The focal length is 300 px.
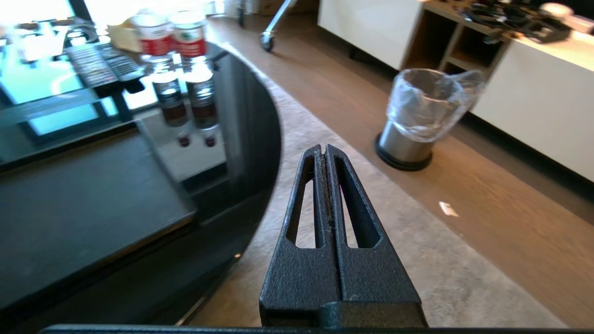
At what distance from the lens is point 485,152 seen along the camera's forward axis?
1229 mm

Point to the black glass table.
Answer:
(115, 208)

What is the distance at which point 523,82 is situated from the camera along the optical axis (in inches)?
40.64

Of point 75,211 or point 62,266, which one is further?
point 75,211

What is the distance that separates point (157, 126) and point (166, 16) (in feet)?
0.72

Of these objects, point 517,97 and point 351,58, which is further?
point 351,58

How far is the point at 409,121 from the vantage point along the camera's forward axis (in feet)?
3.21

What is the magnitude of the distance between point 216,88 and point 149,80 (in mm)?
151

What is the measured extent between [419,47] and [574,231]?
922 mm

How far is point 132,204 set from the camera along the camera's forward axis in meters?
0.42

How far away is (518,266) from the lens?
901mm

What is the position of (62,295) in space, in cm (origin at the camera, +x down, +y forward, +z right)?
(13.9, 34.0, -26.4)

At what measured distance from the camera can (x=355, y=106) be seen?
1.41 m

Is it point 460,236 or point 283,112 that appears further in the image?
point 283,112

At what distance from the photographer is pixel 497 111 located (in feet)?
3.76

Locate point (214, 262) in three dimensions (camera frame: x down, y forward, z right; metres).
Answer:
(0.113, 0.378, -0.103)

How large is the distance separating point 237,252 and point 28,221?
0.28 meters

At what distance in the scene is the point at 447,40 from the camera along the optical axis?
142.7cm
